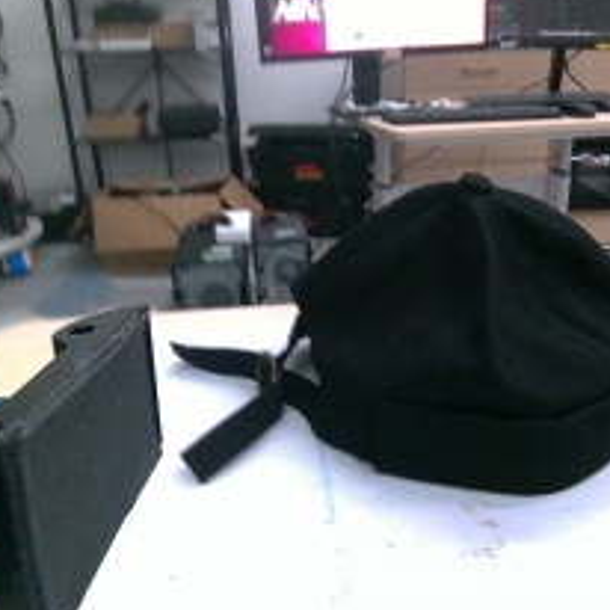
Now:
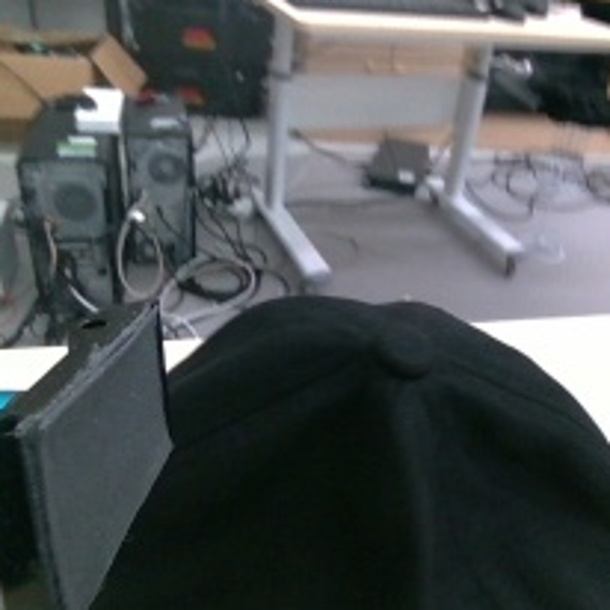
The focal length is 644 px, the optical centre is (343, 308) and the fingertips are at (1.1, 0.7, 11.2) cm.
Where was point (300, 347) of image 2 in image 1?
[412, 199]
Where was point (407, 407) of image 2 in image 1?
[480, 205]
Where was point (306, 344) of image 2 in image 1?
[416, 196]
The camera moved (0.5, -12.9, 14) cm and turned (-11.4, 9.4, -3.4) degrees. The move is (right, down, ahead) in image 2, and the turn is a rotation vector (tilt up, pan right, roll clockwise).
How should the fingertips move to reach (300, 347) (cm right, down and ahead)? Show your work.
Same point in image 1: (412, 199)
Lens distortion: small
With the camera's turn undone = (412, 199) rotated by (11.4, -9.4, 3.4) degrees = (317, 63)
Parallax in y = 63 - 347 = -284 px
Pixels from centre = 63 - 308 = -245 px
Depth = (focal length × move down - pixels from centre × move ahead) / parallax = (644 × (-12.9) - (-245) × 14) / (-284) = (-8307.6 - (-3430)) / (-284) = -4877.6 / (-284) = 17.2 cm
Right of the camera = (x - centre x) × depth / focal length = (300 - 343) × 17.2 / 644 = -1.1 cm
Down from the camera = (y - centre y) × depth / focal length = (347 - 308) × 17.2 / 644 = 1.0 cm
Offset = (right, down, depth) - fingertips = (-1.1, 1.0, 17.2) - (1.1, 0.7, 11.2) = (-2.2, 0.3, 6.0) cm
Would closing now pinch that exact spot? no
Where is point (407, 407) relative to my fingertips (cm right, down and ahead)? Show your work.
Same point in image 1: (480, 205)
Lens distortion: small
With the camera's turn undone = (480, 205) rotated by (11.4, -9.4, 3.4) degrees = (386, 77)
Parallax in y = 77 - 407 = -330 px
Pixels from centre = 77 - 308 = -231 px
Depth = (focal length × move down - pixels from centre × move ahead) / parallax = (644 × (-12.9) - (-231) × 14) / (-330) = (-8307.6 - (-3234)) / (-330) = -5073.6 / (-330) = 15.4 cm
Right of the camera = (x - centre x) × depth / focal length = (407 - 343) × 15.4 / 644 = 1.5 cm
Down from the camera = (y - centre y) × depth / focal length = (407 - 308) × 15.4 / 644 = 2.4 cm
Offset = (right, down, depth) - fingertips = (1.5, 2.4, 15.4) - (1.1, 0.7, 11.2) = (0.4, 1.7, 4.2) cm
Would closing now pinch that exact spot? no
